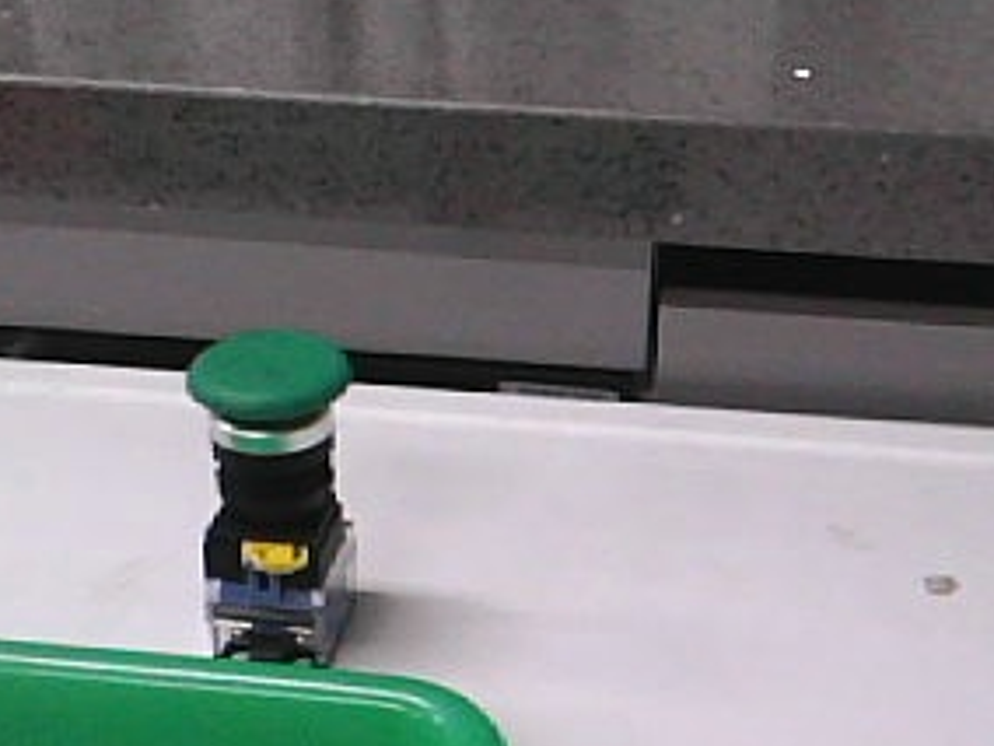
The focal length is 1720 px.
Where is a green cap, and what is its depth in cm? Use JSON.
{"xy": [264, 373], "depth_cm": 39.9}
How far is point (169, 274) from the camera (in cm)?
55.9
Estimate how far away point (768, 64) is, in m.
0.54
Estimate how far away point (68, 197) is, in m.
0.54
